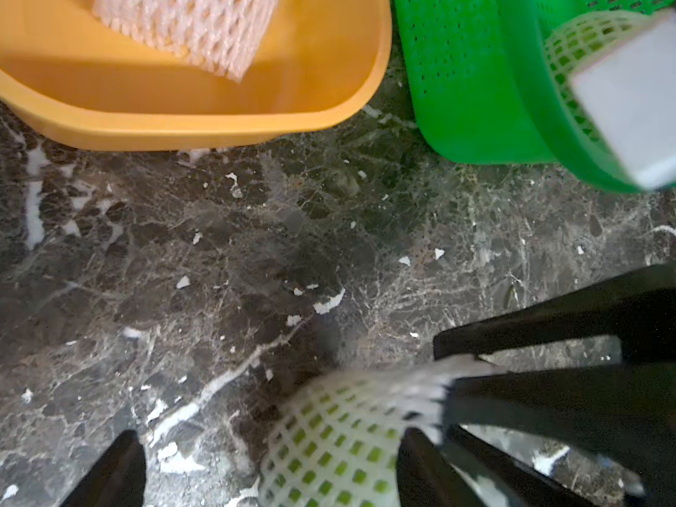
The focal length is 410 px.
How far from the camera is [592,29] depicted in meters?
0.285

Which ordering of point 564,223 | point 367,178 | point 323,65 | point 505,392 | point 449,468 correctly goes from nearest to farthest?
1. point 449,468
2. point 505,392
3. point 323,65
4. point 367,178
5. point 564,223

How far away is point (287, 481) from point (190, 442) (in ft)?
0.149

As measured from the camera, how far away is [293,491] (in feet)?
0.545

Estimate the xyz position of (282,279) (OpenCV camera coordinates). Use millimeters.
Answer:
(-29, 12, 210)

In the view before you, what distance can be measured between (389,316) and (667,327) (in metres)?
0.124

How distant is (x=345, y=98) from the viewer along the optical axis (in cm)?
16.0

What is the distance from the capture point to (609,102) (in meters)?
0.096

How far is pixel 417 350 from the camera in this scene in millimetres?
257

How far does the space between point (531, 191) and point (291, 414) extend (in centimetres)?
24.3

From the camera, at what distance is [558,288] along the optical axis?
33.8cm

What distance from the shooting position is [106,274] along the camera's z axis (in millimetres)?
162

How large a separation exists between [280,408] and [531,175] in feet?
0.810

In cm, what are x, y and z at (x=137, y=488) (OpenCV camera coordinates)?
(-4.5, 4.9, 9.1)

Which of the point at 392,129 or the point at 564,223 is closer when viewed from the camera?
the point at 392,129

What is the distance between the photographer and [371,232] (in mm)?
245

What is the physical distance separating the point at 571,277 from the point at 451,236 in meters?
0.125

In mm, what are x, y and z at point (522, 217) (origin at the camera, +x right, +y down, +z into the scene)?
(128, -26, 323)

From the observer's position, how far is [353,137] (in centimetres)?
24.1

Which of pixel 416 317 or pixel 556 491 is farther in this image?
pixel 416 317

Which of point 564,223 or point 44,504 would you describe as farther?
point 564,223

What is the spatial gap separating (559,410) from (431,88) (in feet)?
0.569

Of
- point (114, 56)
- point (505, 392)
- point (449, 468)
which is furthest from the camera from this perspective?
point (114, 56)
